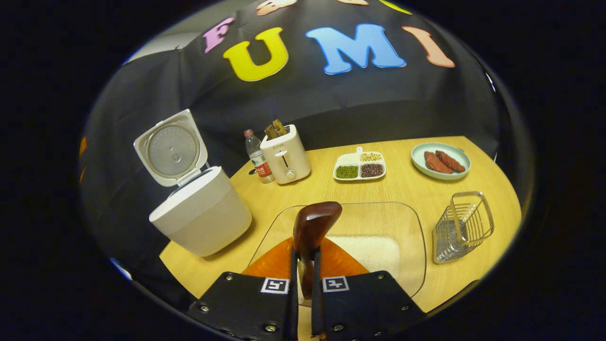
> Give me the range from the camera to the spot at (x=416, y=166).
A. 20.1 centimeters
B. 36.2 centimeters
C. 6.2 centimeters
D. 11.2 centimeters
B
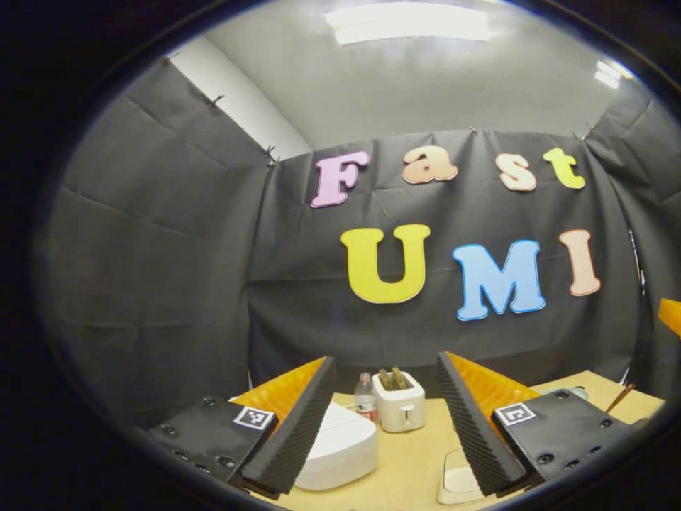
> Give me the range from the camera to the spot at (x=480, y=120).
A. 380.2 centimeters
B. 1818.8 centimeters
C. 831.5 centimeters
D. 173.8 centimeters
D
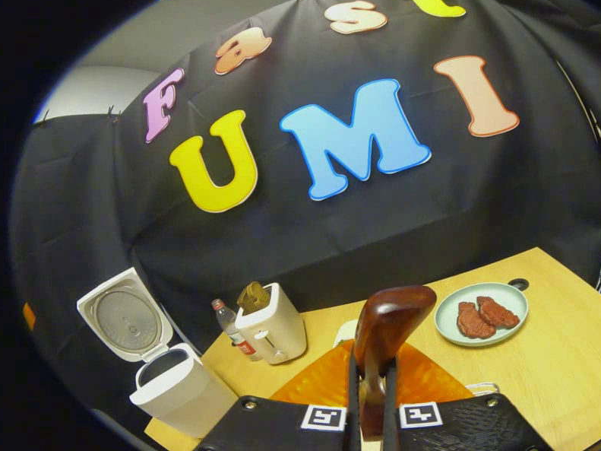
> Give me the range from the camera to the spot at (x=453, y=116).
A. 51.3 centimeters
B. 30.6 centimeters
A
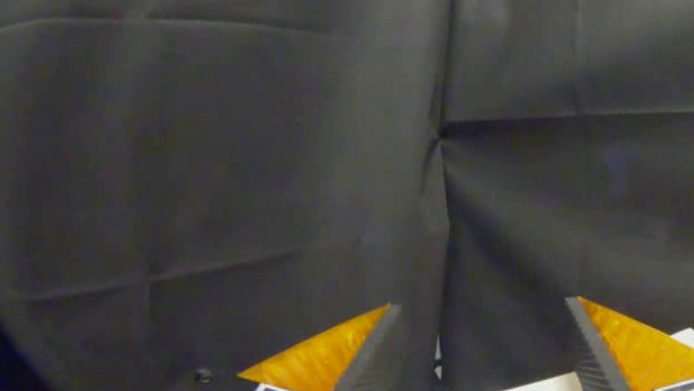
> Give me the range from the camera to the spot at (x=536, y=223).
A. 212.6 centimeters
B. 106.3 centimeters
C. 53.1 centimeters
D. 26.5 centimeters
C
